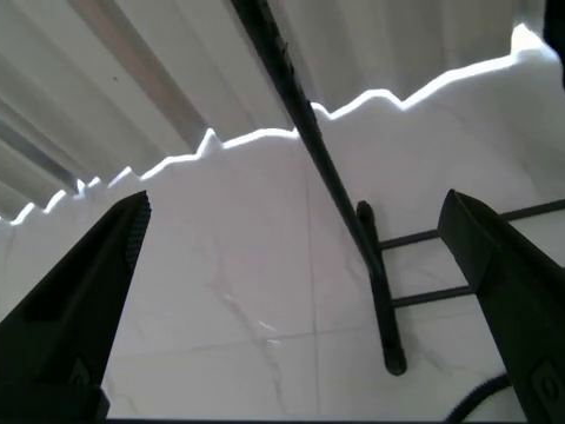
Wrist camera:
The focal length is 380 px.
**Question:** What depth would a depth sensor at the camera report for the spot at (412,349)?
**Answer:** 31.1in

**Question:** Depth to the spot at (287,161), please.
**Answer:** 43.8in

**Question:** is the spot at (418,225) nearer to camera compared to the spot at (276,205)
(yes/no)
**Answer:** Yes

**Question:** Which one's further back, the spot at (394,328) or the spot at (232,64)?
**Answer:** The spot at (232,64)

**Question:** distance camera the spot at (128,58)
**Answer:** 36.3in

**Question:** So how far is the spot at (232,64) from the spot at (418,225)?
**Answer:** 23.4in

